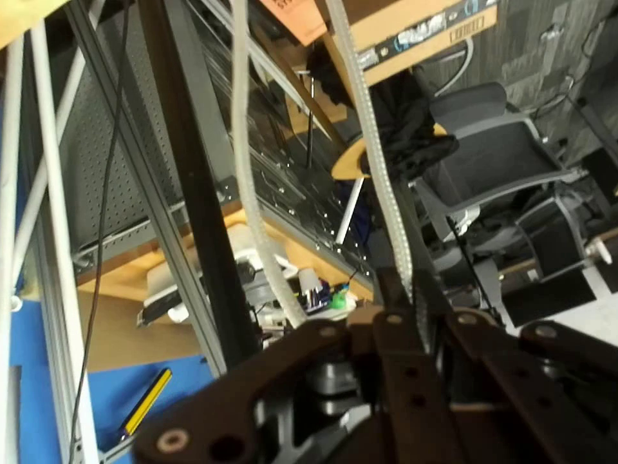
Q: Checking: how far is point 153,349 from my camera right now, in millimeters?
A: Along the camera's viewing axis, point 153,349 is 1733 millimeters out.
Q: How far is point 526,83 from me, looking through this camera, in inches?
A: The depth of point 526,83 is 121.6 inches.
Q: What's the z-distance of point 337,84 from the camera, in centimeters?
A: Seen from the camera, point 337,84 lies at a depth of 211.7 centimeters.
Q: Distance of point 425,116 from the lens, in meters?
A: Point 425,116 has a depth from the camera of 1.427 meters.
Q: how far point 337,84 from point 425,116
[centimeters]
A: The estimated distance from point 425,116 to point 337,84 is 79.0 centimeters.
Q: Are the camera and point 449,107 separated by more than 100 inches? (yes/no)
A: no
